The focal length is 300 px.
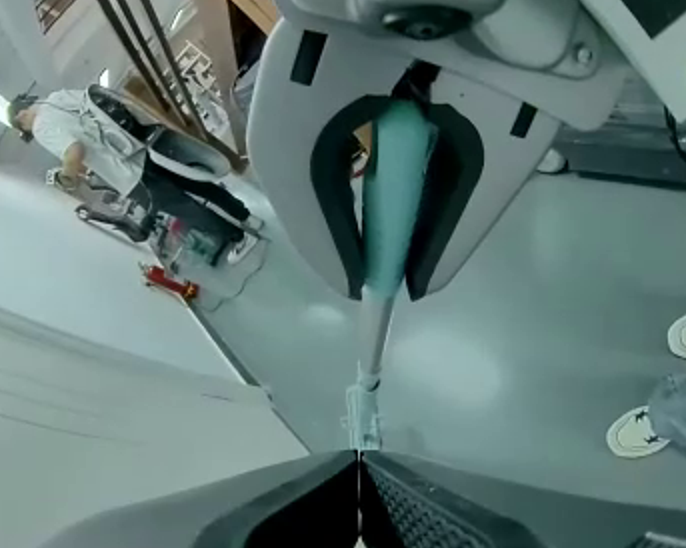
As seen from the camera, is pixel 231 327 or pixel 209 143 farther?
pixel 209 143

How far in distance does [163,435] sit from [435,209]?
962 millimetres

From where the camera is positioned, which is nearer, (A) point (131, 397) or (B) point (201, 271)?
(A) point (131, 397)

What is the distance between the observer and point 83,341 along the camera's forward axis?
86.9cm

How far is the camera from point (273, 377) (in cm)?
152.8

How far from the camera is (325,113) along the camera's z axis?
0.295 feet

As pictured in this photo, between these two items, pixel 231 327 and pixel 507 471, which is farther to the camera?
pixel 231 327

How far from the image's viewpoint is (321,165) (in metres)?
0.103

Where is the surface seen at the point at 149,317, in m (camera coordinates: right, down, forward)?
(-1.289, 0.261, 1.810)

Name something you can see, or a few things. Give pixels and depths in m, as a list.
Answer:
- mop handle (389,211): 0.121 m

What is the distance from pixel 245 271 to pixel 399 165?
2227 mm

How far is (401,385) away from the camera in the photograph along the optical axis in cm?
106.1

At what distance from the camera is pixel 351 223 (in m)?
0.118

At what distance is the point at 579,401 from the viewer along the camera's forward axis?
2.231 ft

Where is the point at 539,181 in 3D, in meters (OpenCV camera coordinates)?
(0.793, -0.398, 1.090)

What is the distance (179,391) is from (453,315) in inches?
42.28

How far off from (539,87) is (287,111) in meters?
0.080

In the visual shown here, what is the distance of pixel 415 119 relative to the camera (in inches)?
3.85
